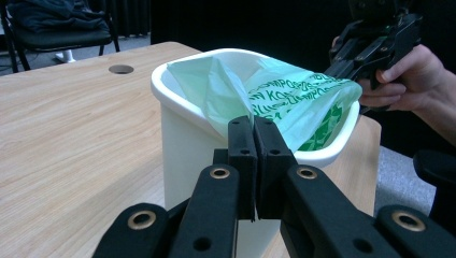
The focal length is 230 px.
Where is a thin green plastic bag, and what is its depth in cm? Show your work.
Location: (287, 94)
Edges: (179, 84), (341, 116)
Size in pixels = sqrt((341 - 179)**2 + (116 - 84)**2) = 165 px
Physical size ~ 11.5 cm
Depth = focal length * physical size / size in pixels = 230 * 11.5 / 165 = 16.0 cm
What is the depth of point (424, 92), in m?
0.279
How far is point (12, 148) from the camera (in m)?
0.275
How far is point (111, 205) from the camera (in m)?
0.239
